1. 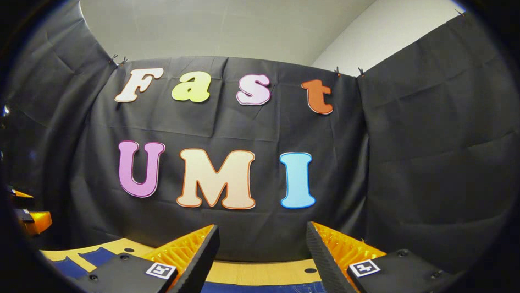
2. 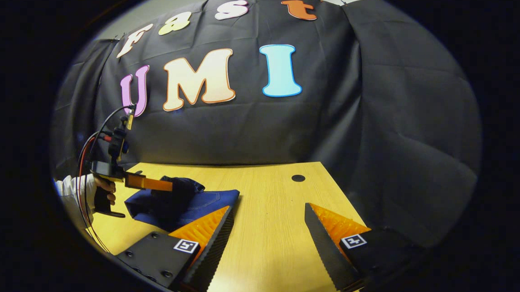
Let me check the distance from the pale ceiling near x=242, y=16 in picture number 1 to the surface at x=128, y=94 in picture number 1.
162.1 cm
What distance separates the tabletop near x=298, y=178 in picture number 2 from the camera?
59.0 cm
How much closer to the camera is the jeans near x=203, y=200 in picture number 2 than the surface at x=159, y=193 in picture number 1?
29.8 cm
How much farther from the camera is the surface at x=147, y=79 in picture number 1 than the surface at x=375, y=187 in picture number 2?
19.3 cm
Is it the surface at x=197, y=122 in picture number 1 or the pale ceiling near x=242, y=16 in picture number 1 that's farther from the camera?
the pale ceiling near x=242, y=16 in picture number 1
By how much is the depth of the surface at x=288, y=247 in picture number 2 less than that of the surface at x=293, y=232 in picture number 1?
47.8 cm
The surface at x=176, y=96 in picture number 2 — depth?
59.8 cm
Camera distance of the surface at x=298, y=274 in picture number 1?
56.4 cm
